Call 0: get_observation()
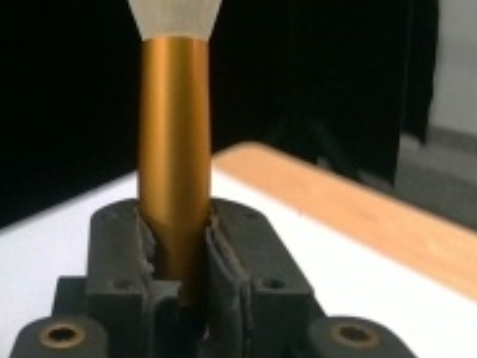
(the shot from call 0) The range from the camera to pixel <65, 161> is 1.31m.
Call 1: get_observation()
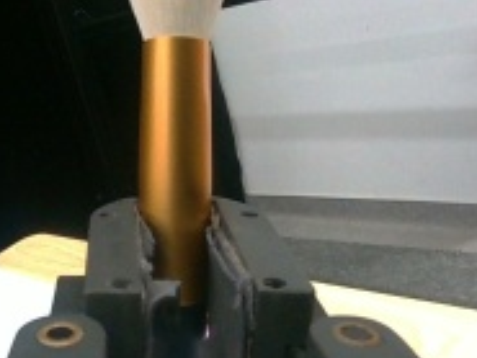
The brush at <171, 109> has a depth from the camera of 0.10m.
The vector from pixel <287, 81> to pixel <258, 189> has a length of 0.38m.
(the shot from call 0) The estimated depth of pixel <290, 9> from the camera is 1.40m.
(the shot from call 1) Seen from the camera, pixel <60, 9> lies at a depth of 1.27m.
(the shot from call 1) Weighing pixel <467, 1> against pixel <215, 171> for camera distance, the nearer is pixel <467, 1>.
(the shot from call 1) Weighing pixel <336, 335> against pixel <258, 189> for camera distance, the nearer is pixel <336, 335>.
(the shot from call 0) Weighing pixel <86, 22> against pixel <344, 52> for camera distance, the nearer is pixel <86, 22>.
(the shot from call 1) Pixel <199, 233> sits 0.10m from the camera.
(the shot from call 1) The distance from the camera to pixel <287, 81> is 1.66m.
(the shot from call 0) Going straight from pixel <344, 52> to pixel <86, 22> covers 0.60m.
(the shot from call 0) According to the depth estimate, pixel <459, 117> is 1.82m from the camera.
